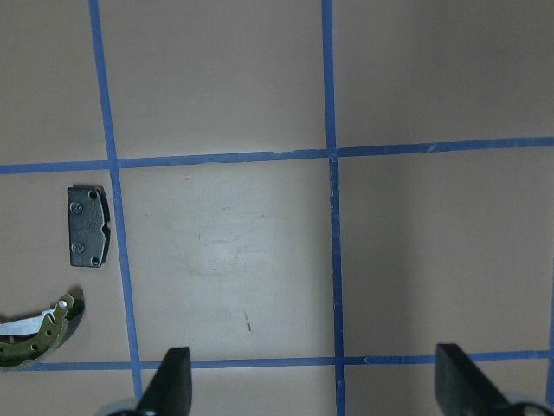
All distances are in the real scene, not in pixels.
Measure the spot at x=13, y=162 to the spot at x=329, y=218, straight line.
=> 14.1 inches.
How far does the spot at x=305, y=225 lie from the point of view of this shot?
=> 17.5 inches.
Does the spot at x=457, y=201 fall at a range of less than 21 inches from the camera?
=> Yes.
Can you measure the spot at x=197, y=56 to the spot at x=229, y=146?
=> 3.8 inches.
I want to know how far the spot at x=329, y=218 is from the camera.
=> 17.4 inches.
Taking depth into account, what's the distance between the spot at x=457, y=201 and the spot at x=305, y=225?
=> 6.5 inches.
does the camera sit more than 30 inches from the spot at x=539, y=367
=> No.
